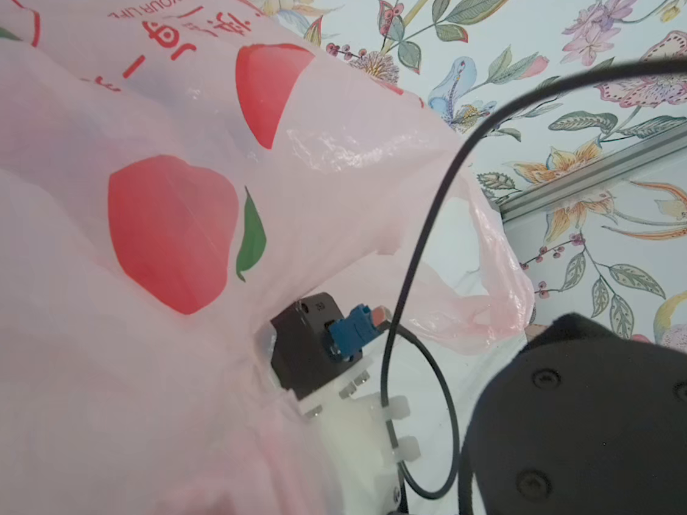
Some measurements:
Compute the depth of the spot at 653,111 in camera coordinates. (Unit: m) 0.688 m
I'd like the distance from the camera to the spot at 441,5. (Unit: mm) 503 mm
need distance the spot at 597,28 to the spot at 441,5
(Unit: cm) 21.2 cm
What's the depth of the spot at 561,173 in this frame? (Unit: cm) 82.4 cm
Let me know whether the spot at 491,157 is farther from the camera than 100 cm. Nope
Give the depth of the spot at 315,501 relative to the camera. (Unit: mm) 83 mm
